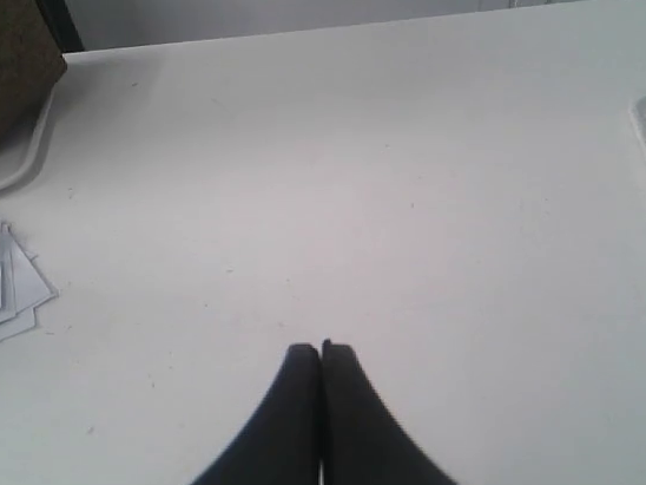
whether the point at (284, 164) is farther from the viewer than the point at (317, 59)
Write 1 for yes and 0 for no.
0
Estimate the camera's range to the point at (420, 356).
Approx. 31.6 cm.
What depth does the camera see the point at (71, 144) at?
Approx. 52.1 cm.
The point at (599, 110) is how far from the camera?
Approx. 47.8 cm.
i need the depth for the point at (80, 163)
Approx. 49.6 cm.
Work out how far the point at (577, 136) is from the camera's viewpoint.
Approx. 45.6 cm.
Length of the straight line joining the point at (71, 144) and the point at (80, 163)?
Approx. 3.7 cm.
